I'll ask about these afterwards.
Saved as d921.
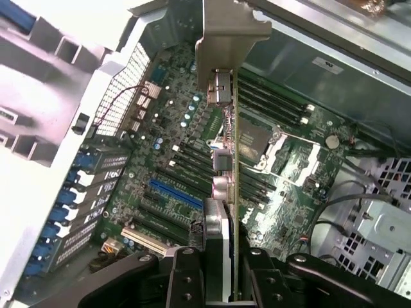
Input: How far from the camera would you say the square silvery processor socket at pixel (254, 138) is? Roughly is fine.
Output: 37 centimetres
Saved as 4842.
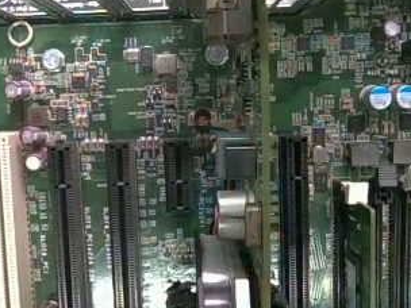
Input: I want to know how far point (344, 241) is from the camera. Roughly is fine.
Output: 19 centimetres
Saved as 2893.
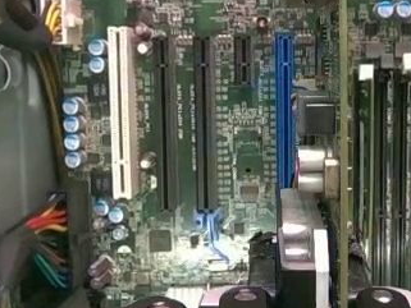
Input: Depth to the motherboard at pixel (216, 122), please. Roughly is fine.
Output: 26 centimetres
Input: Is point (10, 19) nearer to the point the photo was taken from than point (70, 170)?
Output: yes
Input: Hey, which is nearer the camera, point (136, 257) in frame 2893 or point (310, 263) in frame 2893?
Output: point (310, 263) in frame 2893
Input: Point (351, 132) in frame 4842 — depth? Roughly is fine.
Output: 19 centimetres
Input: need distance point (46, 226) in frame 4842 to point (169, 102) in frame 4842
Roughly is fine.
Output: 6 centimetres
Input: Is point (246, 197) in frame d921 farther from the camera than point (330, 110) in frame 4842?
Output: yes
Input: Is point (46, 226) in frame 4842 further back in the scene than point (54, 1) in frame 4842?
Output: yes
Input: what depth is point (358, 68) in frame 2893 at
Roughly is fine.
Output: 25 centimetres
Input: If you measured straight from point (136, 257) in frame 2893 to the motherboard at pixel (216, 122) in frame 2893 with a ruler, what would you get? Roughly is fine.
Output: 8 centimetres
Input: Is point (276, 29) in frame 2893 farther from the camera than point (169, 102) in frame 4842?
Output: yes
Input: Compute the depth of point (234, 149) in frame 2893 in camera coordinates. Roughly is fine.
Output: 26 centimetres
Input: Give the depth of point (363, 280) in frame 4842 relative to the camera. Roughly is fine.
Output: 17 centimetres
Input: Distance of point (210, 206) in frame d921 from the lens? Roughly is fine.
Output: 14 centimetres
